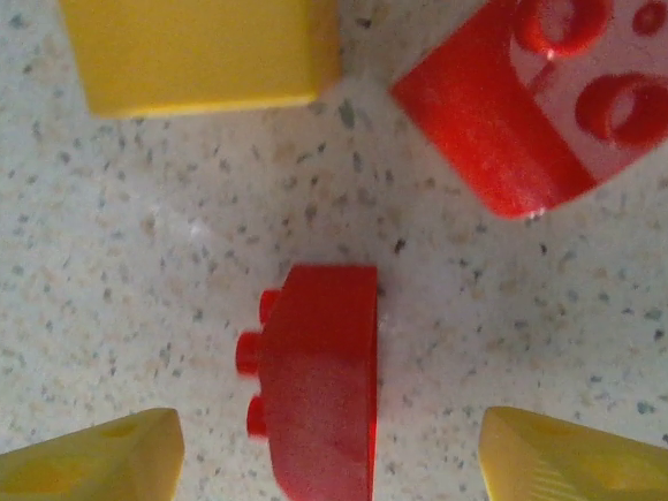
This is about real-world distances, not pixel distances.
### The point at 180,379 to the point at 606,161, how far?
about 0.110 m

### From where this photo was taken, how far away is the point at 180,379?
about 0.122 m

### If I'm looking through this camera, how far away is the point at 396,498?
about 0.130 m

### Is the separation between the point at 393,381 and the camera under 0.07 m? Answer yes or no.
no

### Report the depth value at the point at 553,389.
about 0.108 m

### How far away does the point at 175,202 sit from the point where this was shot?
about 0.100 m

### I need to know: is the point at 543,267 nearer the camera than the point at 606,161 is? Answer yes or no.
no

